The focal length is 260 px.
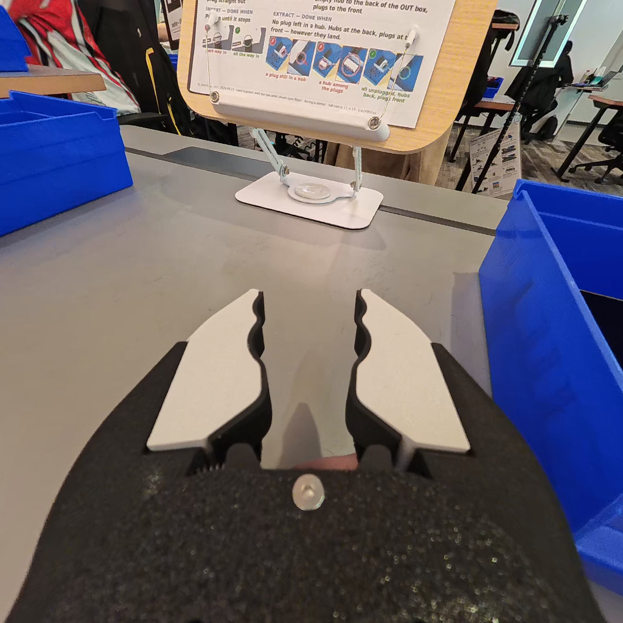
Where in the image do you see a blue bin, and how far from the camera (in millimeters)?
[556, 337], 138 millimeters

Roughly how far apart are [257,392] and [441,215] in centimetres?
46.6

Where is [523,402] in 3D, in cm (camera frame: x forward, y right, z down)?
(15.6, 12.7, 5.4)

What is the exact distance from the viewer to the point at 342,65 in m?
0.280

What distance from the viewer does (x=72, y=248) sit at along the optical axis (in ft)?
0.988

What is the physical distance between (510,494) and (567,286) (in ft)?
0.453

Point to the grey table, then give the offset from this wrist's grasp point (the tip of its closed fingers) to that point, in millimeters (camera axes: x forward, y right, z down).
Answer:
[168, 269], offset (143, -156, -36)

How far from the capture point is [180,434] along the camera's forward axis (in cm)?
6.3

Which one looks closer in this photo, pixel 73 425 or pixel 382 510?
pixel 382 510

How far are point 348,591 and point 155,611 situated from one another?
0.090 ft

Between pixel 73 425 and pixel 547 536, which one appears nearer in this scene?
pixel 547 536

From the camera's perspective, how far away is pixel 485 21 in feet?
0.802

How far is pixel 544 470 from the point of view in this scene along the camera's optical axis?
123mm

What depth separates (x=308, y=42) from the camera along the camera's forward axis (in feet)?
0.932

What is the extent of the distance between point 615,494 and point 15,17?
1.440 metres

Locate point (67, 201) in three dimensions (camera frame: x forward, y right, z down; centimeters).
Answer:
(35.5, -33.2, -15.0)

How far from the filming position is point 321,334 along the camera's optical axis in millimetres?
236

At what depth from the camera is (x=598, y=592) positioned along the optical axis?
0.129 meters

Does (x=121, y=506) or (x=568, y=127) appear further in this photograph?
(x=568, y=127)

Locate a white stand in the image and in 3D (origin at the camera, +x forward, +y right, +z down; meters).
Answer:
[310,199], at (0.427, -0.002, -0.183)
